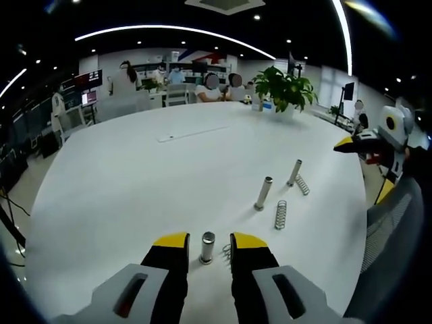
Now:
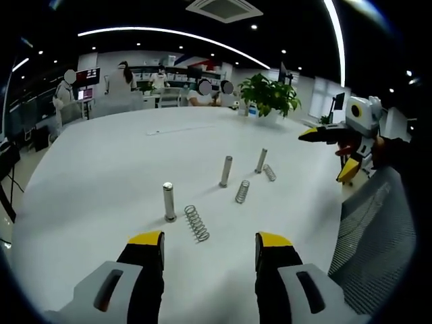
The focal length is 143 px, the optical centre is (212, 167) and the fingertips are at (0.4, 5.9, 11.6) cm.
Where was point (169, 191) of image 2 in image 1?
[209, 244]
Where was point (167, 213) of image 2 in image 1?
[202, 255]
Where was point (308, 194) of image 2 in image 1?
[342, 210]
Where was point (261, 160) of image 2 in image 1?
[295, 172]
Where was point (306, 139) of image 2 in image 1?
[341, 150]
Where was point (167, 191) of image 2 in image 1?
[207, 244]
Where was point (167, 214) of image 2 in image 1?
[203, 257]
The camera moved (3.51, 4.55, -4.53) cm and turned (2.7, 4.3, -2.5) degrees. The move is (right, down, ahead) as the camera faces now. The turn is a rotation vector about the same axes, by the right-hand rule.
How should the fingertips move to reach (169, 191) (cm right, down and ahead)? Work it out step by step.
In image 1: (209, 244)
Lens distortion: too large to triangulate
Depth ≈ 15.2 cm
Right of the camera ≈ -4.8 cm
Down from the camera ≈ 2.6 cm
From the fingertips = (right, down, depth) − fingertips = (-4.8, 2.6, 15.2) − (0.4, 5.9, 11.6) = (-5.2, -3.3, 3.6) cm
If I closed now, would that point be between the fingertips? no
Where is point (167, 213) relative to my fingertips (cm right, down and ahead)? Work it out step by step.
In image 1: (202, 255)
Lens distortion: too large to triangulate
Depth ≈ 17.3 cm
Right of the camera ≈ -5.9 cm
Down from the camera ≈ 6.0 cm
From the fingertips = (right, down, depth) − fingertips = (-5.9, 6.0, 17.3) − (0.4, 5.9, 11.6) = (-6.3, 0.1, 5.7) cm
If I closed now, would that point be between the fingertips? no
